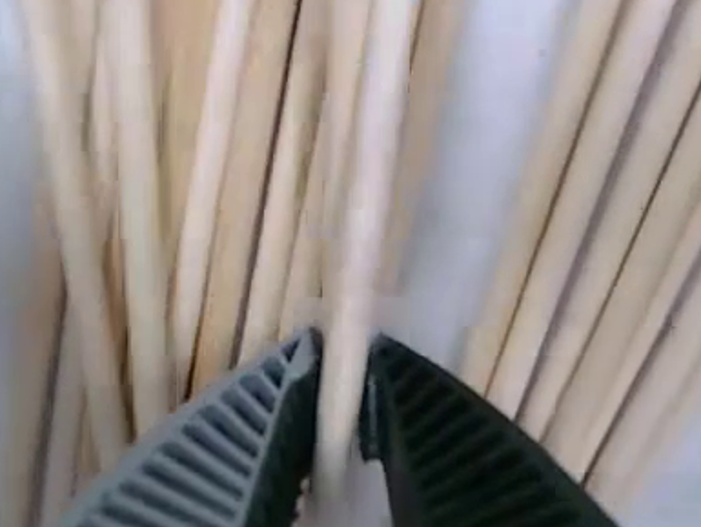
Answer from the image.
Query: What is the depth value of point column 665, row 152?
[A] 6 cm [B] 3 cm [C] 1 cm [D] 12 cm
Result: D
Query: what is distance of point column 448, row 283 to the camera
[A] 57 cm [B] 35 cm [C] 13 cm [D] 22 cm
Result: C
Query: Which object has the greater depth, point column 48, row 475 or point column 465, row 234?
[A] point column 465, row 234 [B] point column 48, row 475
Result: B
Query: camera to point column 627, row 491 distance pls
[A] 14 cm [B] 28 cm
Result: A
